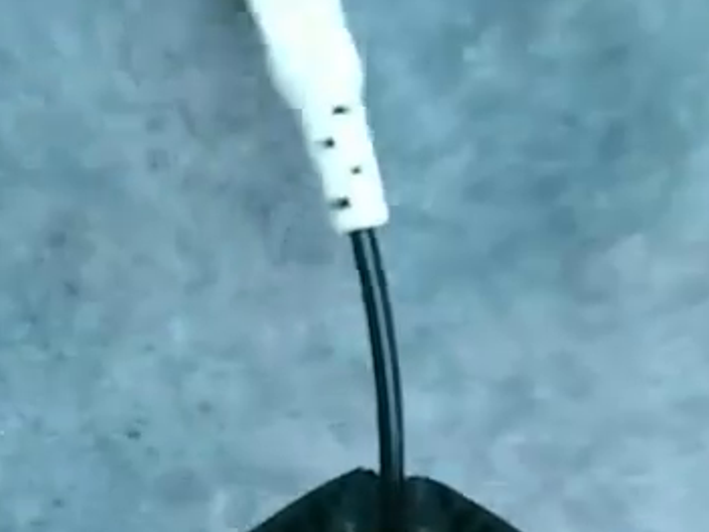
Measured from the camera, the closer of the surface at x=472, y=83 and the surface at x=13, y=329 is the surface at x=472, y=83.
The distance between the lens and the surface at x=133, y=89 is 13.6 centimetres.
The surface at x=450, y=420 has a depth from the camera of 14.9 centimetres.
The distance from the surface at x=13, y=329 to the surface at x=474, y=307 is 7.6 centimetres.
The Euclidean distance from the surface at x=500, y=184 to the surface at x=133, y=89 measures 5.4 centimetres.
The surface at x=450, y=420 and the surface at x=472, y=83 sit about 5.6 centimetres from each other.
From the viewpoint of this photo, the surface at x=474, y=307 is 13.9 centimetres away.
